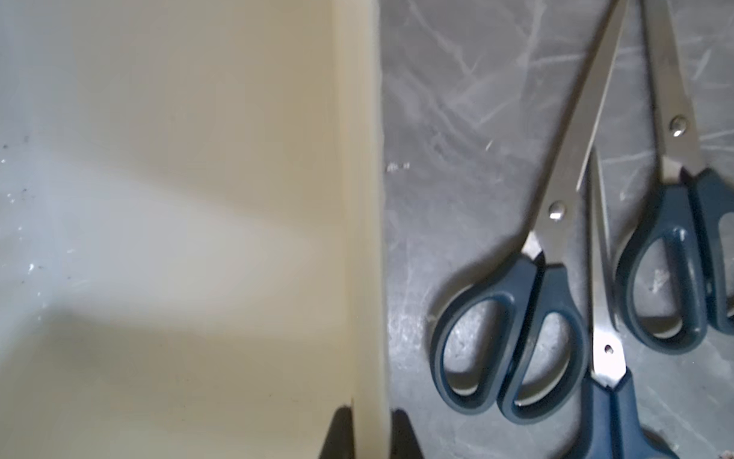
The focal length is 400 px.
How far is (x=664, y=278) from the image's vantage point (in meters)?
0.176

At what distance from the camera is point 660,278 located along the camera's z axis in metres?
0.176

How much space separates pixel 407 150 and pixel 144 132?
10.0 cm

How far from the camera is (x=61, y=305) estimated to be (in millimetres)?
170

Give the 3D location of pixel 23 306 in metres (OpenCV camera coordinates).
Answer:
(-0.139, 0.029, 0.164)

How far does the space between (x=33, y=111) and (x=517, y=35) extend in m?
0.181

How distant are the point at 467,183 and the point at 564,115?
4.3cm

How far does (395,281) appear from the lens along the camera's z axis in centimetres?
17.2

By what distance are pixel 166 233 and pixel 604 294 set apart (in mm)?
183

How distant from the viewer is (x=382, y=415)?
0.075 m

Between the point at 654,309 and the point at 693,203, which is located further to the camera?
the point at 654,309

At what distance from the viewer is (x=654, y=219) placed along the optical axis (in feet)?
0.525

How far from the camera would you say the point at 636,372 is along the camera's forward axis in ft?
0.624

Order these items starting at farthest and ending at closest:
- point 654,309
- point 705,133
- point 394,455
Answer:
1. point 654,309
2. point 705,133
3. point 394,455

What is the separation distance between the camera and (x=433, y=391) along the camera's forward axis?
0.189 meters

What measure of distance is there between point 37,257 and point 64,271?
0.011 metres

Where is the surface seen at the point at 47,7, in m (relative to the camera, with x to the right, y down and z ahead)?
(-0.112, -0.073, 0.135)

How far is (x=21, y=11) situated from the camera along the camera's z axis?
0.136m

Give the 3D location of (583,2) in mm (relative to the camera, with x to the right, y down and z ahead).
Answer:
(78, -77, 141)

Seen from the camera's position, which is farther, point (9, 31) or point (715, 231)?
point (715, 231)

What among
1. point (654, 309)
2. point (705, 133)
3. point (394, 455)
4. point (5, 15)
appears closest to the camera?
point (394, 455)

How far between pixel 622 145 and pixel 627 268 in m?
0.046
